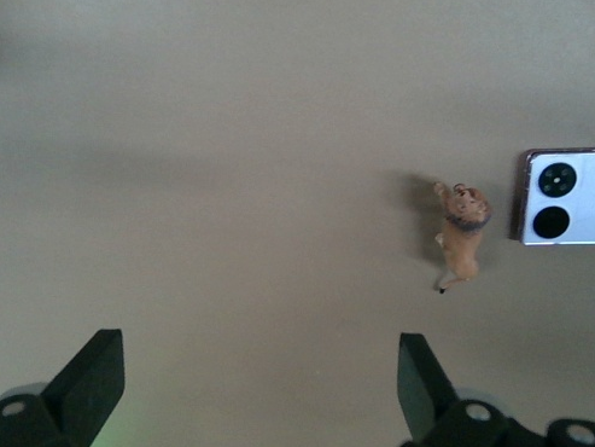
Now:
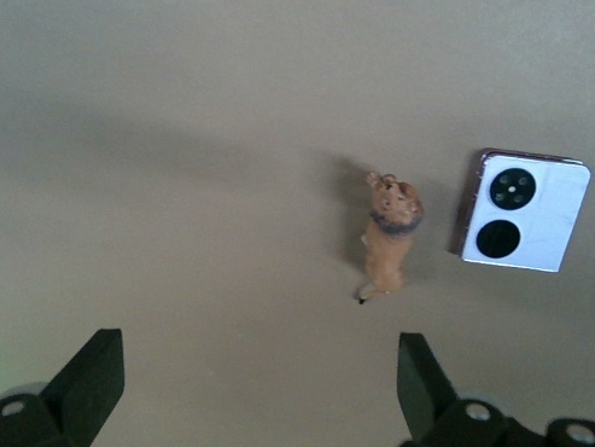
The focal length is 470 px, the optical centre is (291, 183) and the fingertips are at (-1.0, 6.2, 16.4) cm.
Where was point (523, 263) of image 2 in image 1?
[575, 240]
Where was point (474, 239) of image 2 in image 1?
[531, 225]
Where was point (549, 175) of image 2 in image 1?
[586, 164]
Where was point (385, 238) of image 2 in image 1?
[462, 235]
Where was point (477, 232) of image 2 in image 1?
[532, 219]
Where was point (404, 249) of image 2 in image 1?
[477, 241]
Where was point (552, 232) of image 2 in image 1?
out of view
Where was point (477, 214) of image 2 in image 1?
[530, 204]
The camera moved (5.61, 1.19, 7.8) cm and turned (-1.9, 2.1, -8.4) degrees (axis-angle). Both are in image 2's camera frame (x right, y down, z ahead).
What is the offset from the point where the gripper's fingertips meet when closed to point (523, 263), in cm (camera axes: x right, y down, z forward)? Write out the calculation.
In image 1: (575, 240)
Lens distortion: small, but the point shifts too little to triangulate reliably
Depth by eye: about 34.8 cm
Right of the camera: about 17.4 cm
Down from the camera: about 6.0 cm
Offset = (right, down, depth) - fingertips = (17.4, 6.0, 34.8) - (-1.0, 6.2, 16.4) = (18.4, -0.2, 18.4) cm
Would closing now pinch that exact spot? no
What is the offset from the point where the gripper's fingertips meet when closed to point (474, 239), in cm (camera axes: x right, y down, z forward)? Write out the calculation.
In image 1: (531, 225)
Lens distortion: small
With the camera's turn undone = (531, 225) rotated by (1.9, -2.1, 8.4) degrees = (502, 241)
Disparity in x = 502 - 474 = 28 px
Pixels from centre = 502 - 291 = 211 px
Depth = (focal length * move right - pixels from centre * move ahead) / disparity = (470 * 5.61 - 211 * 7.8) / 28 = (2636.7 - 1645.8) / 28 = 990.9 / 28 = 35.4 cm
Right of the camera = (x - centre x) * depth / focal length = (474 - 291) * 35.4 / 470 = 13.8 cm
Down from the camera = (y - centre y) * depth / focal length = (239 - 183) * 35.4 / 470 = 4.2 cm
Offset = (right, down, depth) - fingertips = (13.8, 4.2, 35.4) - (-1.0, 6.2, 16.4) = (14.8, -2.0, 19.0) cm
Would closing now pinch that exact spot? no
